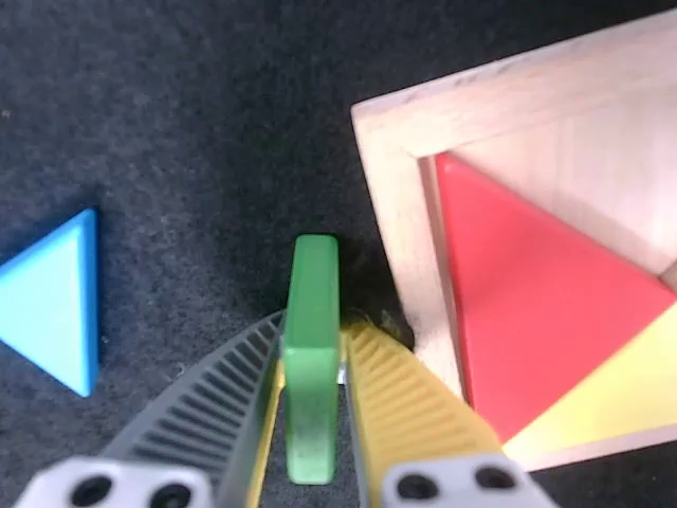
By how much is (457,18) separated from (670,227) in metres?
0.061

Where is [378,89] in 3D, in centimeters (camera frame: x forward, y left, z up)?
(8.5, -0.9, 2.8)

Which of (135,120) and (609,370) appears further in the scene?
(609,370)

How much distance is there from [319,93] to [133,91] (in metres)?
0.032

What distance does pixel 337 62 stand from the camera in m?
0.082

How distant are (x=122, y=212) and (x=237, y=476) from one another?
54 millimetres

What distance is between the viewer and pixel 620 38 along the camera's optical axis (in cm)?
7.4

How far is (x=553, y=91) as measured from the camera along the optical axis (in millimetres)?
78

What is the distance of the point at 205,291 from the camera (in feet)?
0.359

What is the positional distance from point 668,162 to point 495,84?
3.9 centimetres

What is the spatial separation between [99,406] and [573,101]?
0.427ft

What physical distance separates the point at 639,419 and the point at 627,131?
0.083m

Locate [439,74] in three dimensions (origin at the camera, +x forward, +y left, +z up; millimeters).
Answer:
(84, -19, 30)

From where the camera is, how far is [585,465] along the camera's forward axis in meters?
0.143

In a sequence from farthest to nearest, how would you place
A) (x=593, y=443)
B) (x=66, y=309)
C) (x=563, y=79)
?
1. (x=593, y=443)
2. (x=66, y=309)
3. (x=563, y=79)

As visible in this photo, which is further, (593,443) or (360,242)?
(593,443)

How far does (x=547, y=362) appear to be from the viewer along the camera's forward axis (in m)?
0.114

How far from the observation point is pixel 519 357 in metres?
0.113

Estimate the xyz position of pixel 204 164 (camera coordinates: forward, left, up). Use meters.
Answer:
(0.091, 0.023, 0.016)

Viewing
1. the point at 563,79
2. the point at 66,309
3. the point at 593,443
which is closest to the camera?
the point at 563,79

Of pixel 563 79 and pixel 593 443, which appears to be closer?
pixel 563 79

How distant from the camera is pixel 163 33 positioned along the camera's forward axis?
0.254ft

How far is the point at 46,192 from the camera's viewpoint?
0.302ft
